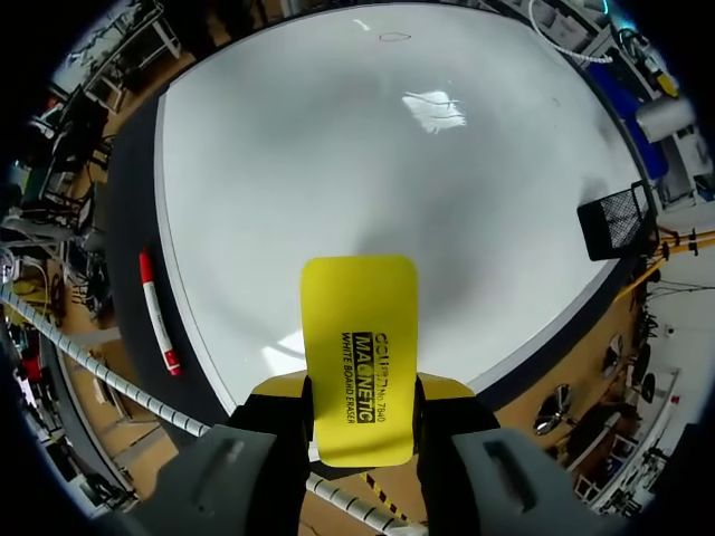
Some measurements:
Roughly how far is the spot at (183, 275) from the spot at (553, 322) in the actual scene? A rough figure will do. I'd say 39 cm.
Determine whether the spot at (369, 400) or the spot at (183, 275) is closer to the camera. It looks like the spot at (369, 400) is nearer.
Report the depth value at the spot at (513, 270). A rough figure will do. I'd say 19 cm.
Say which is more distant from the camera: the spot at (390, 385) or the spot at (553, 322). That would be the spot at (553, 322).
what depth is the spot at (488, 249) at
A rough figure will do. 19 cm from the camera.
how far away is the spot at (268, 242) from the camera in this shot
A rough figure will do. 19 cm or so.
